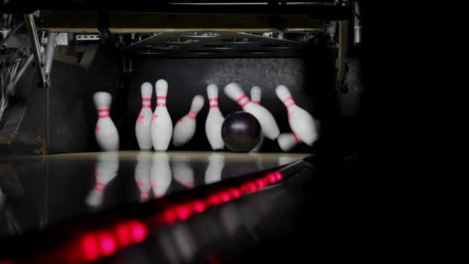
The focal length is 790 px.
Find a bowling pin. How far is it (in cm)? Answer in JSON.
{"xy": [161, 120], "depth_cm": 424.3}
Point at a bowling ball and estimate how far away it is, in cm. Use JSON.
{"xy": [241, 131], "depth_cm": 394.7}
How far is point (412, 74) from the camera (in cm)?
312.1
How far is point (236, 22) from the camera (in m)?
3.540
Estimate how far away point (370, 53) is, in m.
3.245
